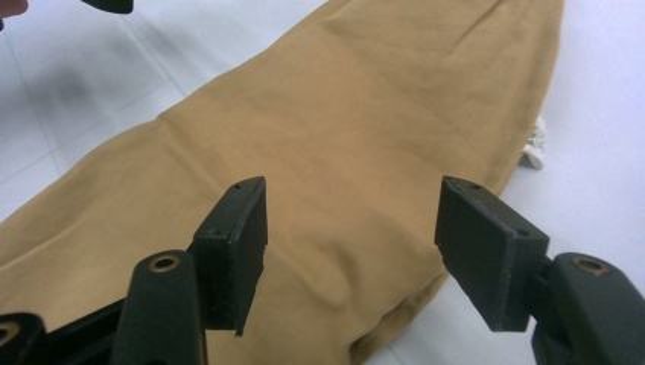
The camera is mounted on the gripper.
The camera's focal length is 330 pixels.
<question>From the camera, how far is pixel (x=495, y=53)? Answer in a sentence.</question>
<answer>The depth of pixel (x=495, y=53) is 15.6 centimeters.</answer>
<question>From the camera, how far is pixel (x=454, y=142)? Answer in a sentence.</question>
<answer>The depth of pixel (x=454, y=142) is 15.0 centimeters.</answer>
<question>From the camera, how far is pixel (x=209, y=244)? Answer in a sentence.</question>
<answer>The depth of pixel (x=209, y=244) is 6.6 centimeters.</answer>
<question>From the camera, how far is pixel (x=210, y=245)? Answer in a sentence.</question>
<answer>The depth of pixel (x=210, y=245) is 6.6 centimeters.</answer>
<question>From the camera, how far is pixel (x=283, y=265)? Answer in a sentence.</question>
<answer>The depth of pixel (x=283, y=265) is 15.1 centimeters.</answer>
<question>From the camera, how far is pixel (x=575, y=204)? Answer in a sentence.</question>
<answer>The depth of pixel (x=575, y=204) is 14.9 centimeters.</answer>
